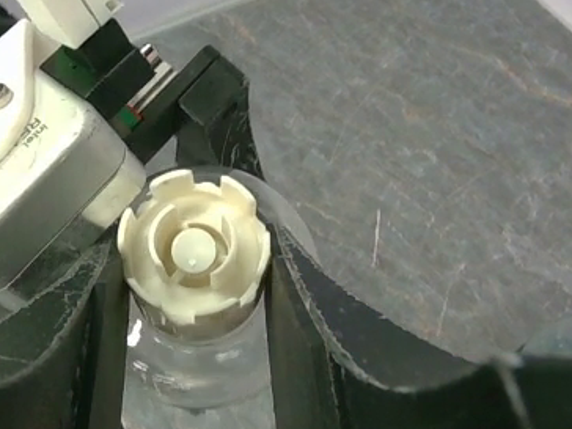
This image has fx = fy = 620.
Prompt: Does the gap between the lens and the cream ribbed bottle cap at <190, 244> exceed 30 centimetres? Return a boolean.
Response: false

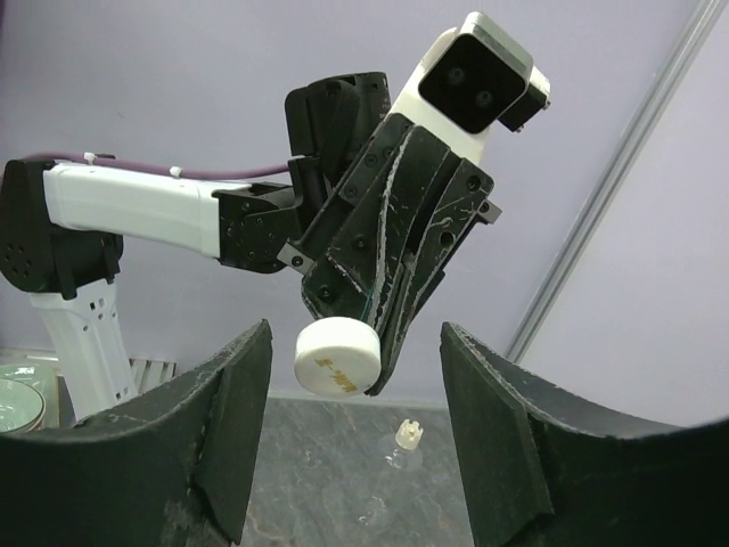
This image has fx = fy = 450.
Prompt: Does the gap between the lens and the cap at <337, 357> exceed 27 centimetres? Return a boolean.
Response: false

